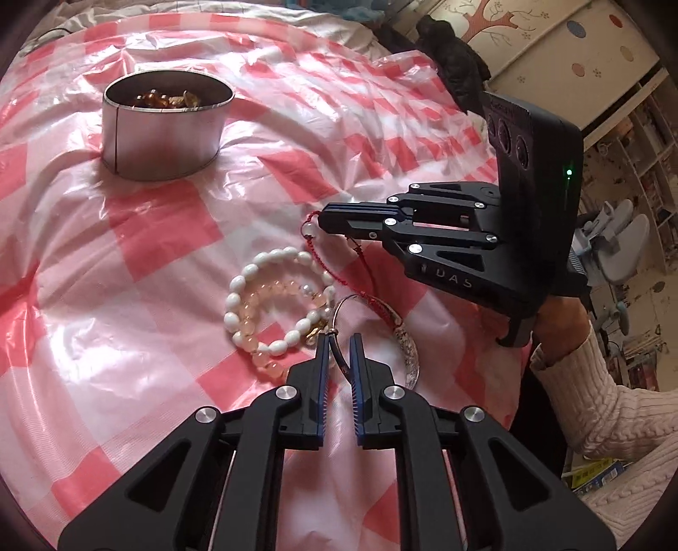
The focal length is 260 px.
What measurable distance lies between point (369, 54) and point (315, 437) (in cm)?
96.4

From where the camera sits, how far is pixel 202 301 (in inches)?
4.64

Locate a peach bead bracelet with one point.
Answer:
(263, 356)

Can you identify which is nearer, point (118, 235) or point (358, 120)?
point (118, 235)

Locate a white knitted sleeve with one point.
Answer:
(593,382)

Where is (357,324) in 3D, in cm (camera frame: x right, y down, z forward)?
(1.3, 2.9, 16.0)

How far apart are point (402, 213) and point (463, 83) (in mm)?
900

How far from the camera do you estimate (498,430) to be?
52 mm

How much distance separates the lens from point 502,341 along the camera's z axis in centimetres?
20.0

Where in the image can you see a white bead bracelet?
(254,271)

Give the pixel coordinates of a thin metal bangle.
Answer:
(407, 348)

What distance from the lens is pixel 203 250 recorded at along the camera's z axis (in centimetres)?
12.4

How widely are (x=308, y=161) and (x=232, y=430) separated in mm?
202

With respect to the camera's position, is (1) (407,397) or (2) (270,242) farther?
(2) (270,242)

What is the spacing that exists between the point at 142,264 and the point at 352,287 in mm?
129

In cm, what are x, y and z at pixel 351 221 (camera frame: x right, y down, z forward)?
(0.9, -3.5, 16.5)

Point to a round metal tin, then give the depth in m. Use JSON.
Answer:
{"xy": [165, 132], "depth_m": 0.108}

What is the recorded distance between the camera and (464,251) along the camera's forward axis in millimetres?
127

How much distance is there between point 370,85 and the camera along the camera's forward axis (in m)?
0.428

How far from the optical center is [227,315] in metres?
0.122

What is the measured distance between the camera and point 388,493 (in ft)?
0.326

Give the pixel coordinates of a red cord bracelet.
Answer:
[316,254]

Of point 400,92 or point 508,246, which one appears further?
point 400,92
